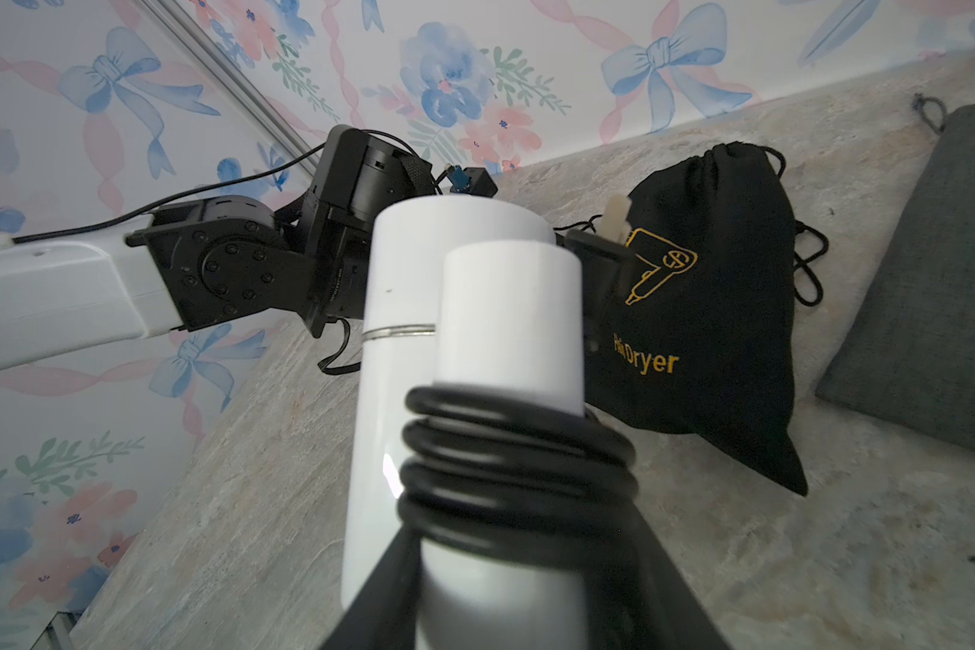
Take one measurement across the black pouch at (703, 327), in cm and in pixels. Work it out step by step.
Actual size ≈ 22.3 cm
Edges: (695, 432), (719, 145)
Size in the image = √((719 - 695)² + (432 - 145)²) = 288 px
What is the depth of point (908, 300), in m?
0.281
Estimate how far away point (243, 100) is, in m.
0.754
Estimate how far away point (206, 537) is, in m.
0.519
